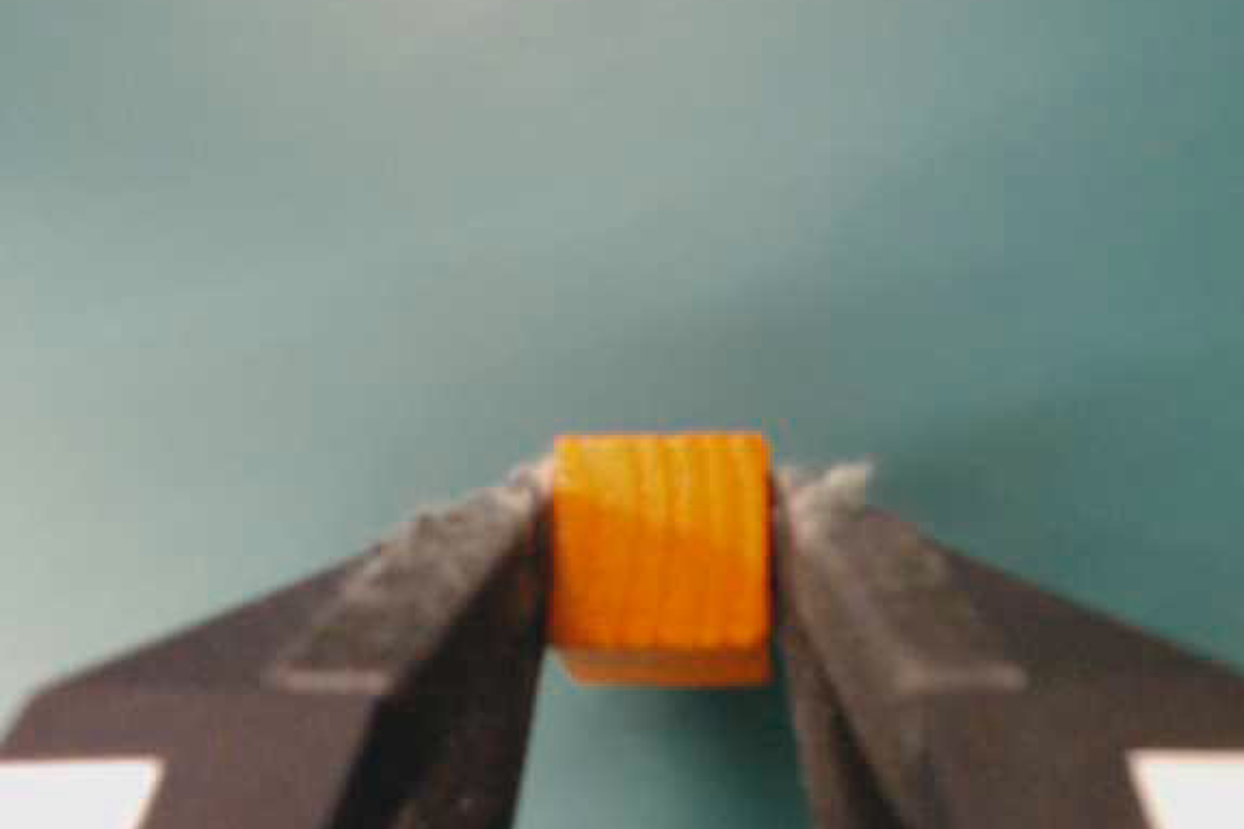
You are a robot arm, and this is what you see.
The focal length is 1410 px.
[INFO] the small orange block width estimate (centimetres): 2.1
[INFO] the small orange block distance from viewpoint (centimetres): 13.8
